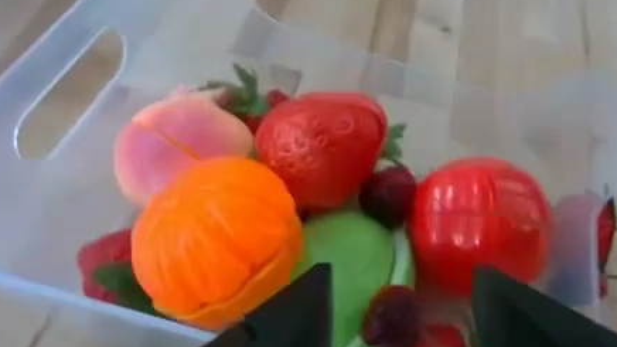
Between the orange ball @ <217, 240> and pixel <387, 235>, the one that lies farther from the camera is pixel <387, 235>.
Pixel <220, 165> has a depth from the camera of 6 in.
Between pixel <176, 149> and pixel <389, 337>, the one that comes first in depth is pixel <389, 337>.
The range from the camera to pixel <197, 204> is 5 in.
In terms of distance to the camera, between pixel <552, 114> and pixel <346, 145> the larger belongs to pixel <552, 114>.
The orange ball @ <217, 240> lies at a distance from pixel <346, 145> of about 2 in.
